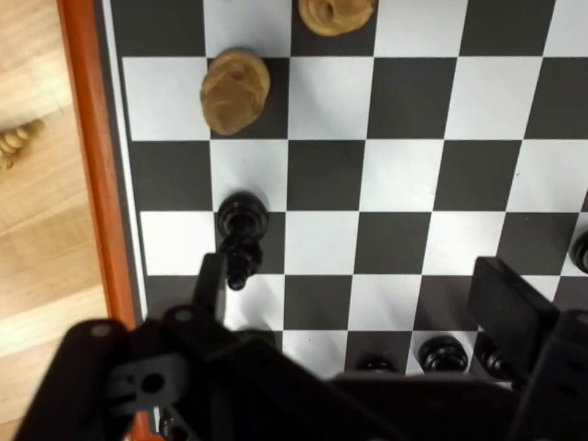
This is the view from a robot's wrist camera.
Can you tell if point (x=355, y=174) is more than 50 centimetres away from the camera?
No
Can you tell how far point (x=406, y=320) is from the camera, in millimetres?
272 millimetres.
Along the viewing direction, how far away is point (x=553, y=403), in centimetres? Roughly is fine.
The depth is 8 centimetres.
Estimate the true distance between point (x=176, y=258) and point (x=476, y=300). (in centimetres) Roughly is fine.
Straight line: 16 centimetres.
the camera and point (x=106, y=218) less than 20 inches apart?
Yes
